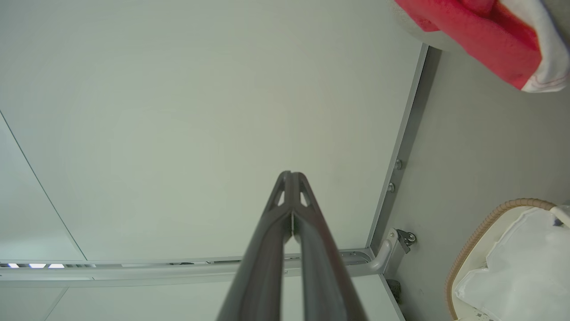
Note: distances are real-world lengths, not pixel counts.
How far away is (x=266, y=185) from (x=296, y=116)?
26.0cm

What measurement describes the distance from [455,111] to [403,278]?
0.62 metres

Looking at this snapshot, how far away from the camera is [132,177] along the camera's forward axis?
2.265ft

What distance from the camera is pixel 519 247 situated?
335mm

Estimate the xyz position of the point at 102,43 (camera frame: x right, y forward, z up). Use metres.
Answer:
(-0.450, 0.517, 0.288)

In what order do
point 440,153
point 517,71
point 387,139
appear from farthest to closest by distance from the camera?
1. point 387,139
2. point 440,153
3. point 517,71

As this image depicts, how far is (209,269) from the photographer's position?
807 millimetres

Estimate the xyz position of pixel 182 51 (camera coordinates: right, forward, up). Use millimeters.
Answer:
(-262, 550, 275)

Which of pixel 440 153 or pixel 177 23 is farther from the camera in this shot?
pixel 440 153

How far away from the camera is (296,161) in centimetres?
72.3

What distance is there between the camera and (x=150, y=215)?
0.77 metres

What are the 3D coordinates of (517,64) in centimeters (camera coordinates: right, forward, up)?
(18.1, 15.8, 7.4)

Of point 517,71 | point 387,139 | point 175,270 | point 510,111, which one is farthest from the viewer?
point 175,270

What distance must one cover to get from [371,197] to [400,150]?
0.21 m

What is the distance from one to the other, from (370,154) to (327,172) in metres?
0.15

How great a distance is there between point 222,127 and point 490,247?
25.93 inches

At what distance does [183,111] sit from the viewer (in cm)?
61.8

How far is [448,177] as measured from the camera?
1.947ft

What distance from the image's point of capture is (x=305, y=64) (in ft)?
1.92

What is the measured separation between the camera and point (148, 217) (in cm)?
76.9

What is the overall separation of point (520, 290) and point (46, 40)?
1.13 metres

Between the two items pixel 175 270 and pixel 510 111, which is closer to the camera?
pixel 510 111

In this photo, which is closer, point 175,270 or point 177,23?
point 177,23
